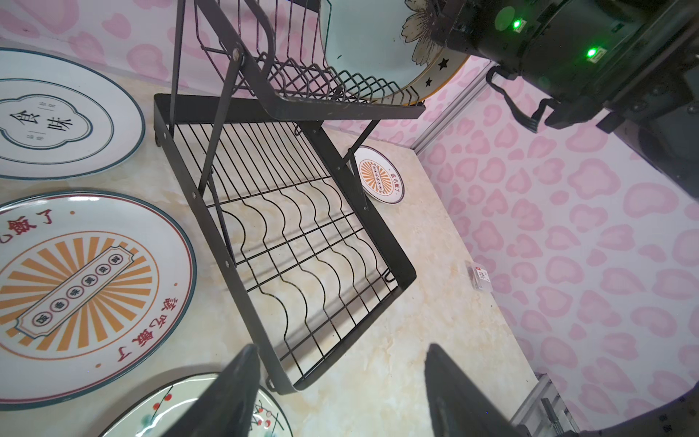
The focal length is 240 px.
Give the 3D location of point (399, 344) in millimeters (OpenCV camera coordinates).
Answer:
(103, 206, 429)

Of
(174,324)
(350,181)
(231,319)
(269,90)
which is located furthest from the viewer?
(350,181)

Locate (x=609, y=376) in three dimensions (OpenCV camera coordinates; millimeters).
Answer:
(606, 330, 547)

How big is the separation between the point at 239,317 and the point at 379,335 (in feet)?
0.758

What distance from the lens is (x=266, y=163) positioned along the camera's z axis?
0.457m

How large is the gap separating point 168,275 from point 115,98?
272 mm

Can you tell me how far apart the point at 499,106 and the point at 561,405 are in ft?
2.448

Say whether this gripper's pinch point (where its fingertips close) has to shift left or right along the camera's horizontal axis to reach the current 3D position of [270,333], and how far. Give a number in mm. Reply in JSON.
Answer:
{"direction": "left", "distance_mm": 93}

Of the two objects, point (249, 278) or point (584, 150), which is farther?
point (584, 150)

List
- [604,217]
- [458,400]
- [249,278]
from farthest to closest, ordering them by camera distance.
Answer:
[604,217]
[249,278]
[458,400]

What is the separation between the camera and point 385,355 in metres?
0.404

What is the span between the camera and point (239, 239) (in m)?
0.368

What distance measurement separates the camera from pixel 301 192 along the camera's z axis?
468 mm

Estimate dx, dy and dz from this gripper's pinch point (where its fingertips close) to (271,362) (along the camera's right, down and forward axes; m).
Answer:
(-0.077, 0.100, 0.180)

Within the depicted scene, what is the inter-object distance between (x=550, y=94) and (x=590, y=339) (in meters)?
0.677

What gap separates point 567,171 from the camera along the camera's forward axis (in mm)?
603

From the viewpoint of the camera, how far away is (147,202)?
30.9cm

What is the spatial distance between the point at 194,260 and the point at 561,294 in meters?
0.809

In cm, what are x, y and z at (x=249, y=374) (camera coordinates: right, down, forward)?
(-3.1, 5.0, 8.4)

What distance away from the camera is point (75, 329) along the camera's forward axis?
23.6 centimetres

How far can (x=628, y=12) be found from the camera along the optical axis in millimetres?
154

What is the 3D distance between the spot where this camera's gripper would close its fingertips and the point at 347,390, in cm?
30.6

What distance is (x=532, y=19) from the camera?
7.14 inches

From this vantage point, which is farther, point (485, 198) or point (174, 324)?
point (485, 198)

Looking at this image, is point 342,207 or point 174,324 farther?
point 342,207

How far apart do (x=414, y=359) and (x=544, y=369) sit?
0.475 m

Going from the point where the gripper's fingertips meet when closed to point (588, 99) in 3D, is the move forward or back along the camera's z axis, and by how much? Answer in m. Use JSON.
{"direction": "forward", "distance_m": 0.078}
